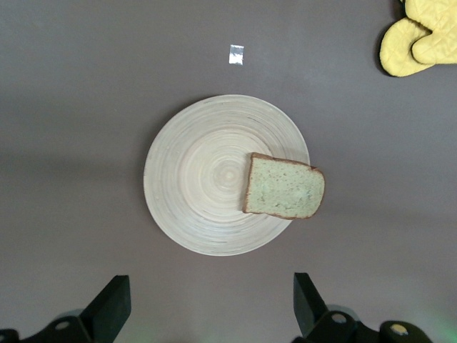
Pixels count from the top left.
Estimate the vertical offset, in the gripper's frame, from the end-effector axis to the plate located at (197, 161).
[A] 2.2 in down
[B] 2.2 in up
B
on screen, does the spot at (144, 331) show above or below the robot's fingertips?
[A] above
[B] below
B
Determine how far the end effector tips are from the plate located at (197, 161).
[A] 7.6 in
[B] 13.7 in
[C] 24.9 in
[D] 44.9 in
B
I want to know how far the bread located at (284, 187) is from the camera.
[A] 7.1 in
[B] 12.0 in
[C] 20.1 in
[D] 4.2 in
C
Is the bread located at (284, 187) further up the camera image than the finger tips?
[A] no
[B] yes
B
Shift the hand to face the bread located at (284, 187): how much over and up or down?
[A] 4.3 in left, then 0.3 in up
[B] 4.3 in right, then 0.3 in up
B
